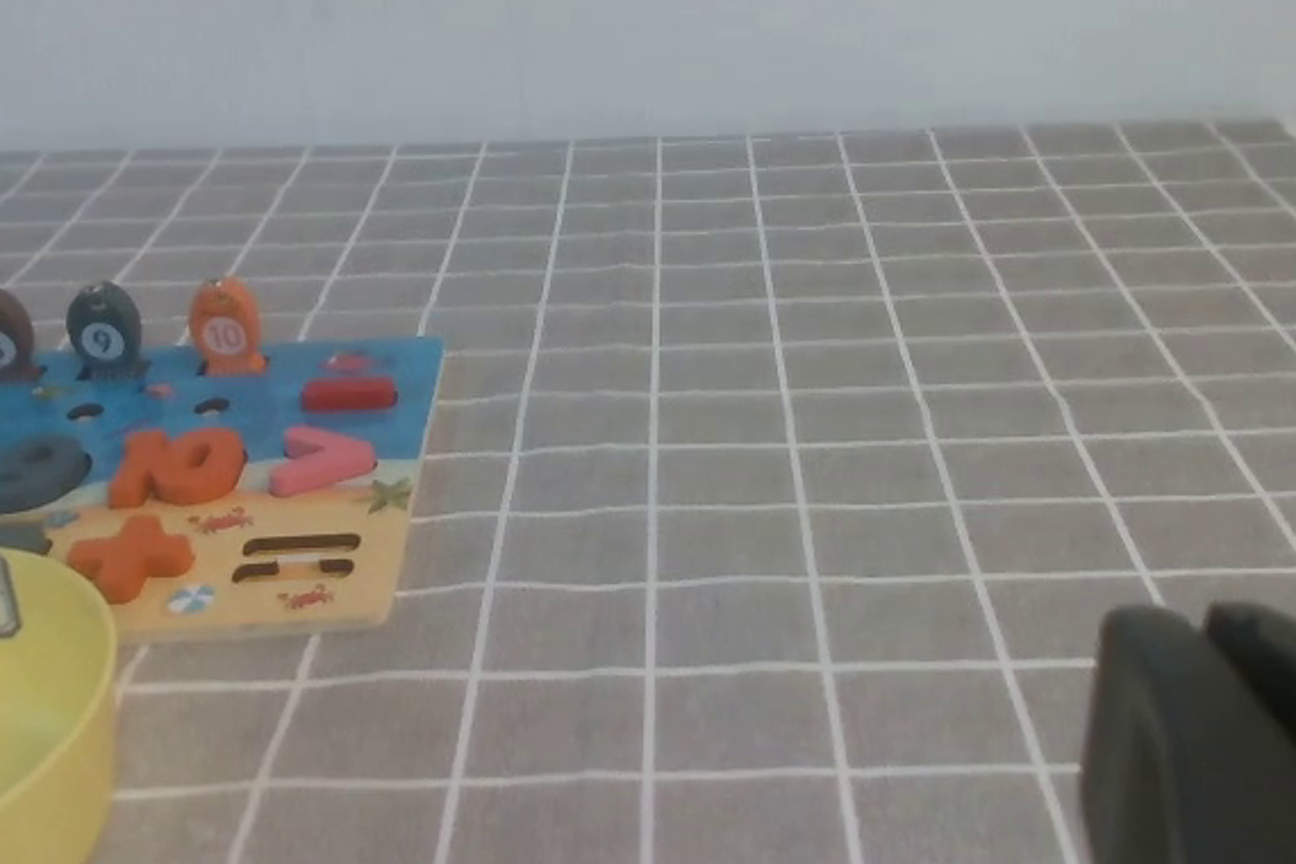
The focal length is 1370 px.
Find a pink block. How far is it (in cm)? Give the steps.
Position in the image: (324, 455)
Edge pixels: (284, 462), (369, 445)
Size in pixels = sqrt((369 - 284)^2 + (462 - 445)^2) = 87 px
Actual size: about 2.8 cm
Depth = focal length * actual size / size in pixels = 1370 * 2.8 / 87 = 44.1 cm
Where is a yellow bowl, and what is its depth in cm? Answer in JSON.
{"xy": [30, 626], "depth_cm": 35.8}
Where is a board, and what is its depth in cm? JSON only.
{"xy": [303, 562], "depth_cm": 41.5}
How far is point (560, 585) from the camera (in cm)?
40.6
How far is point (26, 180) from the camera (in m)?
0.712
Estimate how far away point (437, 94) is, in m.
0.729
